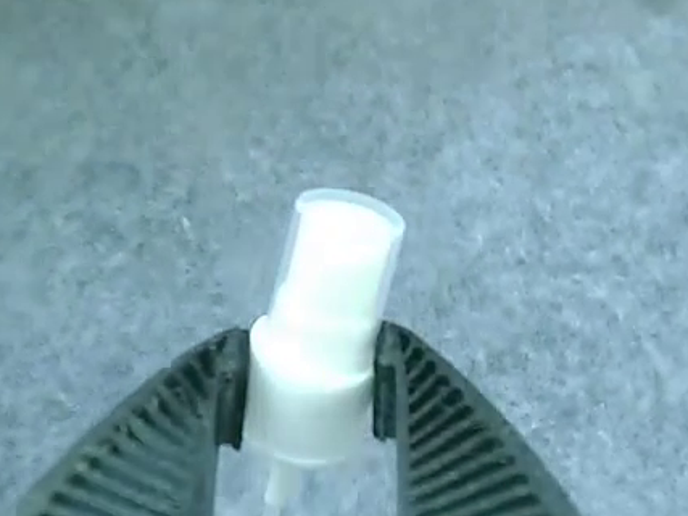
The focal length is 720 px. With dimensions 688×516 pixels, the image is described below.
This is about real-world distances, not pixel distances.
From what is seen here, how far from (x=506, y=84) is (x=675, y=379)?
0.104 meters

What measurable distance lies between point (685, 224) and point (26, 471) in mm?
221

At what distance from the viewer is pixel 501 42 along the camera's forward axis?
0.239 metres

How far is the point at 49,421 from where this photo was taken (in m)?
0.240

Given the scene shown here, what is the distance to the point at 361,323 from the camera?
12.4 cm

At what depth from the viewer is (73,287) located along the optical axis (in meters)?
0.247

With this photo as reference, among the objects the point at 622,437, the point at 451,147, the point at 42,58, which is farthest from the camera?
the point at 42,58

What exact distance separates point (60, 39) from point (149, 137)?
5.3cm

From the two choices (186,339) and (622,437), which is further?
(186,339)

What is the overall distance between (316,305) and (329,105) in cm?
13.5

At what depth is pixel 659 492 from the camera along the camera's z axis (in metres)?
0.211

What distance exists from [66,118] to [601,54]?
0.185 metres

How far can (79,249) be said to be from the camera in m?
0.249

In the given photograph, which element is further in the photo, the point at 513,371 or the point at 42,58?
the point at 42,58

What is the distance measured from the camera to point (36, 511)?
0.086 meters

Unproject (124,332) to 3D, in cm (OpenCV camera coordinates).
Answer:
(-7.2, 2.5, 24.1)

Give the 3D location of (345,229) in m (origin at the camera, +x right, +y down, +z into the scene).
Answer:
(0.000, -0.005, 0.123)

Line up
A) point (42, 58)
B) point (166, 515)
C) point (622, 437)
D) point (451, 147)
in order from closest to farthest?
point (166, 515), point (622, 437), point (451, 147), point (42, 58)

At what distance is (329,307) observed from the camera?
12.2cm

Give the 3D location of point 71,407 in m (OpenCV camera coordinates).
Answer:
(-0.088, 0.048, 0.240)

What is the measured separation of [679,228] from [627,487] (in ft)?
0.256

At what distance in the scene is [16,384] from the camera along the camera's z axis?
0.800ft

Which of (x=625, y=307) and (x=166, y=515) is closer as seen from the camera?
(x=166, y=515)
